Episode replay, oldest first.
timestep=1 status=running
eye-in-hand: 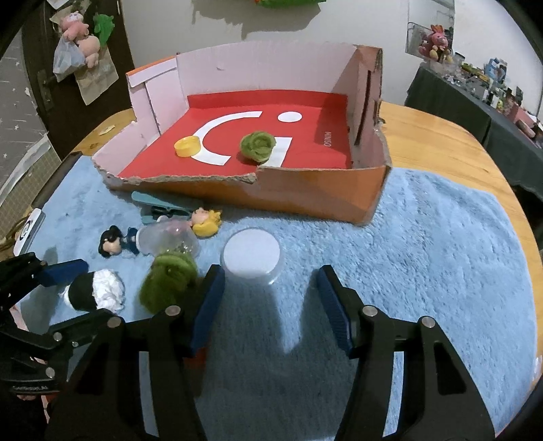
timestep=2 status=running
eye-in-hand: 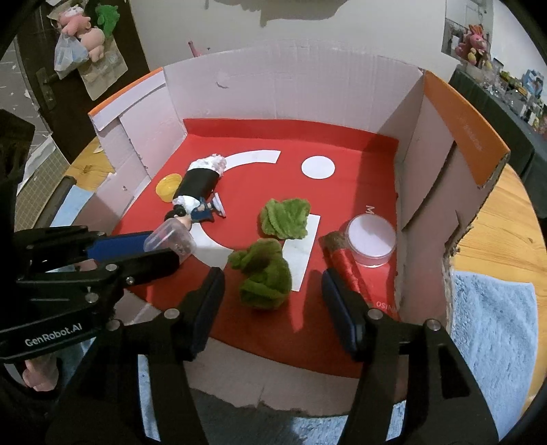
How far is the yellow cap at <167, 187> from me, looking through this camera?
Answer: 190 mm
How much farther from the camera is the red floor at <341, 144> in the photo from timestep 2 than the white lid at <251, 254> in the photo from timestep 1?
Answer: 75 mm
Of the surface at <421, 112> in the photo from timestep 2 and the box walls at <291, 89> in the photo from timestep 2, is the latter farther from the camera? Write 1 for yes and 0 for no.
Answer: 1
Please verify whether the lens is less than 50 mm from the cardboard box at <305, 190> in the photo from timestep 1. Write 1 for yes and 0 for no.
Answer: 0
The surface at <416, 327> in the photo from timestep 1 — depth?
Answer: 61 mm
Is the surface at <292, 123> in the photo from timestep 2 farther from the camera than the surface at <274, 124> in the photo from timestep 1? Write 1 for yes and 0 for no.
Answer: 0
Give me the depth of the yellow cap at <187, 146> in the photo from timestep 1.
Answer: 209 mm
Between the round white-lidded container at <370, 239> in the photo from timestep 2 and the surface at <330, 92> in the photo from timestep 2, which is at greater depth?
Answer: the surface at <330, 92> in the photo from timestep 2
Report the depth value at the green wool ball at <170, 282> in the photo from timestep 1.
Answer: 103 mm
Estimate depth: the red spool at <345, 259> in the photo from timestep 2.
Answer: 127 mm
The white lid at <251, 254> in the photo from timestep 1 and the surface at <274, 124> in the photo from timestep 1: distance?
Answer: 187 mm
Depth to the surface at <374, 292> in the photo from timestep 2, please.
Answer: 120 mm
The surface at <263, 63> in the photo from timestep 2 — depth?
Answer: 162 mm
